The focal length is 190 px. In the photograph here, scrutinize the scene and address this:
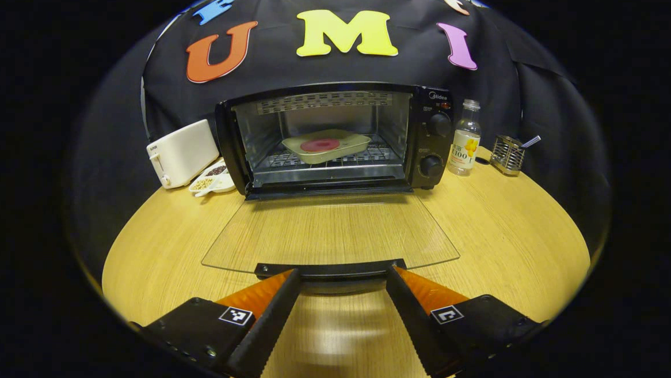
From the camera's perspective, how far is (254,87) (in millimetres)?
463

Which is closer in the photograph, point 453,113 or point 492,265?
point 492,265

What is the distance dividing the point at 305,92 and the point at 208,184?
1.050 ft

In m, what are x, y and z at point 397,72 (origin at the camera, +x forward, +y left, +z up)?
(0.457, -0.192, 0.428)

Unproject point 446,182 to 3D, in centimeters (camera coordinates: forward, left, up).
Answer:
(31.1, -21.6, 1.7)

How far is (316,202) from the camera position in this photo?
0.287 meters

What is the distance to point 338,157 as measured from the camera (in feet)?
0.997

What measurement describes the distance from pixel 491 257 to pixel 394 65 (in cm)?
62.2

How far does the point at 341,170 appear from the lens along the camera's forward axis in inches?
11.45

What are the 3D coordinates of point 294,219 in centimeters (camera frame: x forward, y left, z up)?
(25.5, 5.9, -4.9)

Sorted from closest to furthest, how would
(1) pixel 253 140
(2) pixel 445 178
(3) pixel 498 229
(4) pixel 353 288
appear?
(4) pixel 353 288, (3) pixel 498 229, (1) pixel 253 140, (2) pixel 445 178

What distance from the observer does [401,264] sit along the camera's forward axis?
0.470 feet

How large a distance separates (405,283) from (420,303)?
0.090 feet

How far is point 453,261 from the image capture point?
0.165m

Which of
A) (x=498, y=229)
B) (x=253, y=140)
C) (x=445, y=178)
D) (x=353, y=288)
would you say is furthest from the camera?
(x=445, y=178)

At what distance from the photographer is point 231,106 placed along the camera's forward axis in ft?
0.636

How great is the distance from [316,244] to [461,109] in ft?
2.311

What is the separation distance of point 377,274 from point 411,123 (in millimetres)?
208

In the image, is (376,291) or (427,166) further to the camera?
(427,166)

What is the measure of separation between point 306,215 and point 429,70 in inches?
25.28

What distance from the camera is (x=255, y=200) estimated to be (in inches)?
11.86

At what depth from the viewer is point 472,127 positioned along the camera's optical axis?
266 mm

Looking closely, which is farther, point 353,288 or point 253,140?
point 253,140
